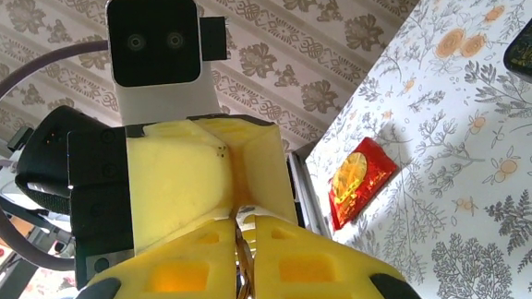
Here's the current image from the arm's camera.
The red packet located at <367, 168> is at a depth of 0.424 metres.
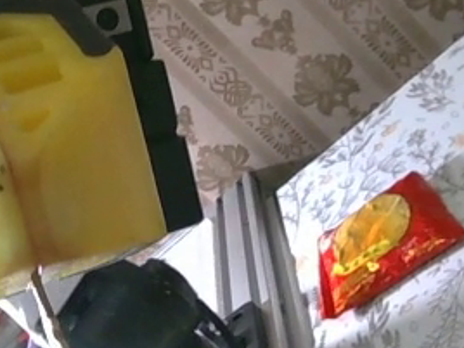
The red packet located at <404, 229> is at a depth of 0.442 metres.
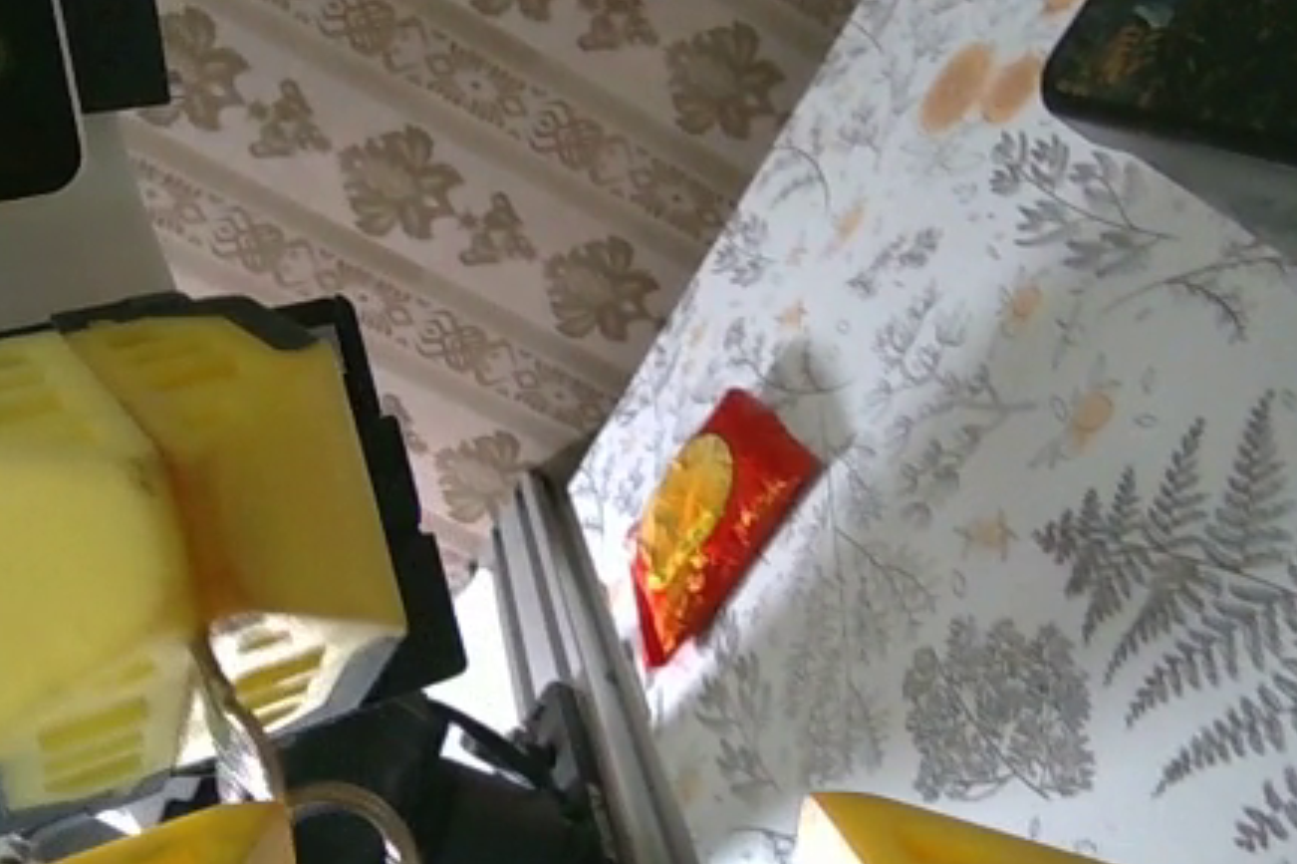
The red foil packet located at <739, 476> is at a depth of 0.457 metres.
